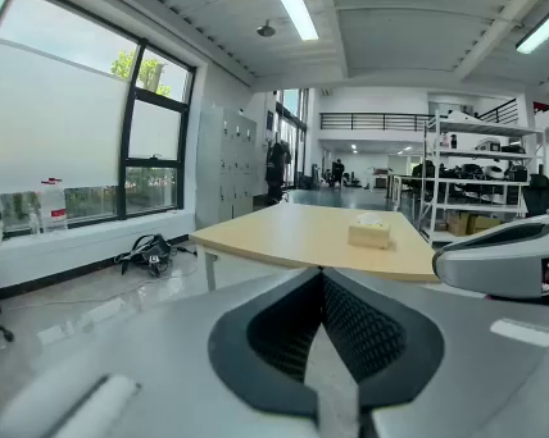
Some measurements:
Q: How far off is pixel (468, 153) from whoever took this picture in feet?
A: ~5.6 feet
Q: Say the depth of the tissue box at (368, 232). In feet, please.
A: ~2.2 feet
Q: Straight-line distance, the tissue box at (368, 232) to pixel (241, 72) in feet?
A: ~11.2 feet
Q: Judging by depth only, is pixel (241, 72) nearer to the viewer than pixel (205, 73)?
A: nope
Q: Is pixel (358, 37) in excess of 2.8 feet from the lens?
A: yep
